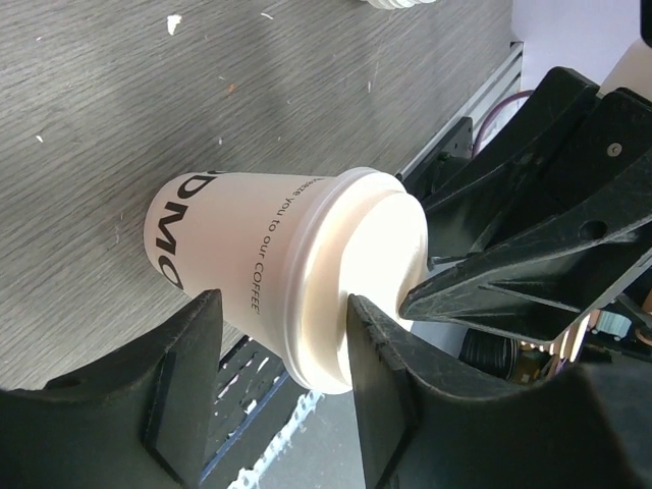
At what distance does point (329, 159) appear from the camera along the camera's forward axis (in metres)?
0.331

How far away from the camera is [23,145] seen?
0.528 feet

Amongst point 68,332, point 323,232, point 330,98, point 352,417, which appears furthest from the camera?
point 352,417

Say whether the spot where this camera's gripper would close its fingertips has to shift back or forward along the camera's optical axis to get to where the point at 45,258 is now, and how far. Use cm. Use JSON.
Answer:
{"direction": "forward", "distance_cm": 2.9}

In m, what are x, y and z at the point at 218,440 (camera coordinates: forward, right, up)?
(0.300, -0.075, -0.137)

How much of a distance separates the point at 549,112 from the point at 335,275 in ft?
0.436

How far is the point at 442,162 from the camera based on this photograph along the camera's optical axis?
467mm

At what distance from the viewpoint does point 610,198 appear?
0.175 meters

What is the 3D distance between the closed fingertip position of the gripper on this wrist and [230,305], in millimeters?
28

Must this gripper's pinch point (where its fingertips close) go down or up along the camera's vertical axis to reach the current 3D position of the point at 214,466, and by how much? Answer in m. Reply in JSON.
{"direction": "down", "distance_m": 0.136}

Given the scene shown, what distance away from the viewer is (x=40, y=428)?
4.4 cm

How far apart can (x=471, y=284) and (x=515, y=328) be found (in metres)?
0.042

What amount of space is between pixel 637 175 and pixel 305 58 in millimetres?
194

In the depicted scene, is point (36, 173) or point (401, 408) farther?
point (36, 173)

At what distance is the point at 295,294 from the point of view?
5.56 inches

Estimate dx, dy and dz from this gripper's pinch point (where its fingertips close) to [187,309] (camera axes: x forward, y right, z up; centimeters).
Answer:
(-2.9, -2.3, 0.1)

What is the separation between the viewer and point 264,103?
0.263 metres

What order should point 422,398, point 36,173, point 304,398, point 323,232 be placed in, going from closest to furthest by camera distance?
point 422,398
point 323,232
point 36,173
point 304,398

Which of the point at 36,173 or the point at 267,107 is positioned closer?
the point at 36,173

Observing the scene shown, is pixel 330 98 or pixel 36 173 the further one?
pixel 330 98

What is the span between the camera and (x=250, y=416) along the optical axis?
0.323 meters

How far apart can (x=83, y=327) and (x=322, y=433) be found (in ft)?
0.951

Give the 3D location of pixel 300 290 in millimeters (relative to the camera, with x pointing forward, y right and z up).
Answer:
(141, -9, -15)

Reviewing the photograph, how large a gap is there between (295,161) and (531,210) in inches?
5.84

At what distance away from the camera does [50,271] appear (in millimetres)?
180

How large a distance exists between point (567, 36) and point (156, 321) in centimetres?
64.5

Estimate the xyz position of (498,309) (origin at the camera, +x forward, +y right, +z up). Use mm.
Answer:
(210, 79, -30)
